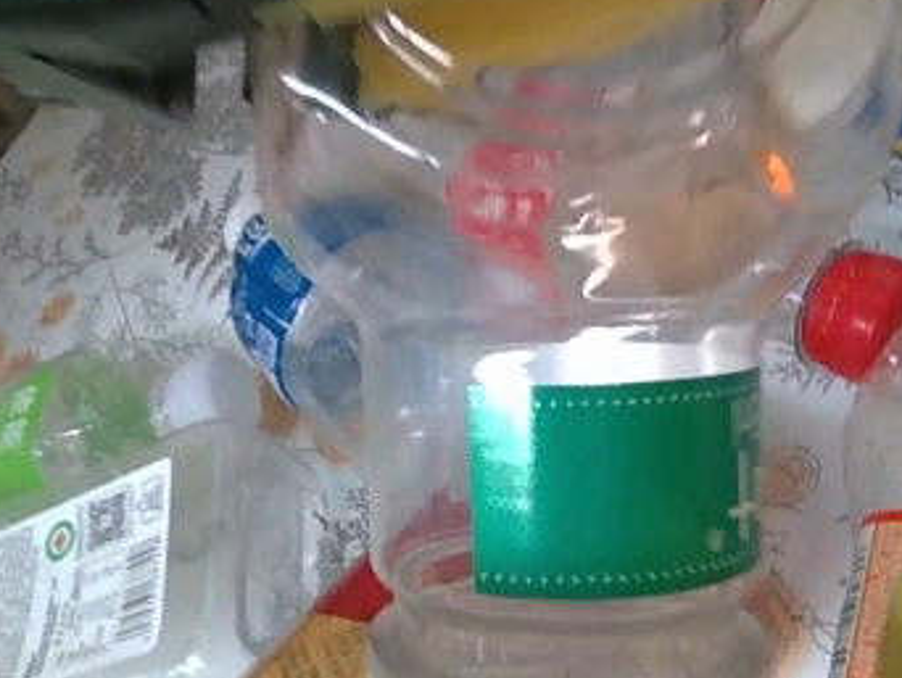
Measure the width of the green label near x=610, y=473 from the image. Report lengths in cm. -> 1.9
